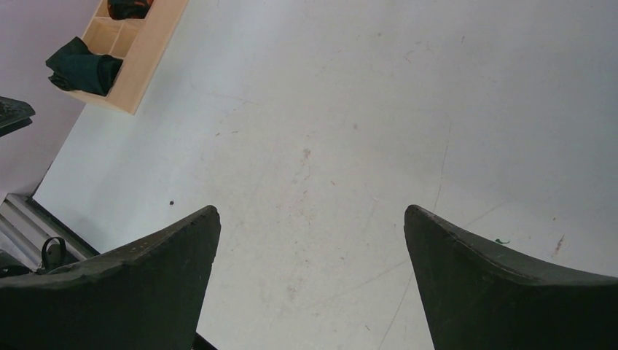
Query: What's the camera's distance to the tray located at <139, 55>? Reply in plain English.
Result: The distance between the lens and the tray located at <139, 55> is 21.2 inches.
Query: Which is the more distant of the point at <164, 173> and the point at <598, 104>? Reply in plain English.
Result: Of the two, the point at <164, 173> and the point at <598, 104>, the farther is the point at <164, 173>.
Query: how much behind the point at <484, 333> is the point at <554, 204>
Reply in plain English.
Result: Subtracting the depth of the point at <484, 333> from that of the point at <554, 204> gives 8.7 inches.
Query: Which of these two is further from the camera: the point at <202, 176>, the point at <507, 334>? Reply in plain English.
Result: Of the point at <202, 176> and the point at <507, 334>, the more distant from the viewpoint is the point at <202, 176>.
